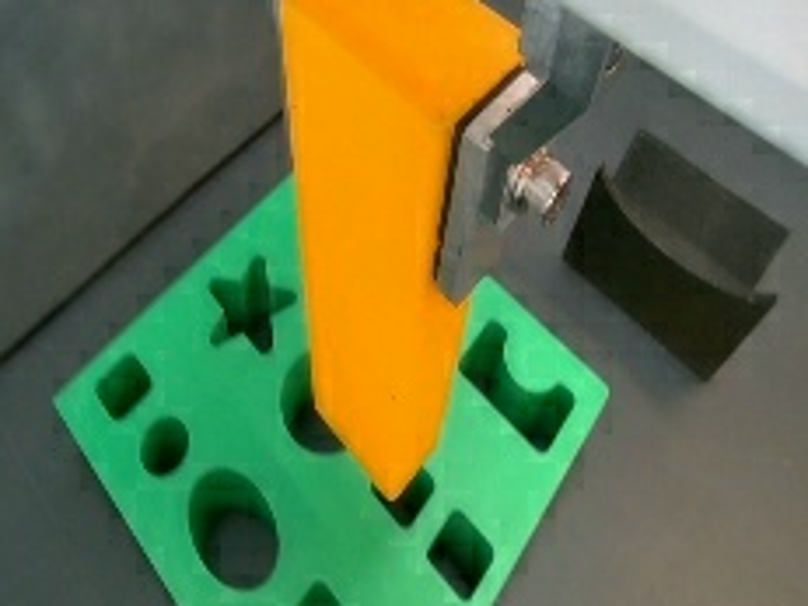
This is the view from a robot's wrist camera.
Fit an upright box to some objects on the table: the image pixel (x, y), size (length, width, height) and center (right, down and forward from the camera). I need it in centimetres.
black curved block: [669, 243]; [11.7, 11.0, 6.2]; [20.2, -4.0, 41.9] cm

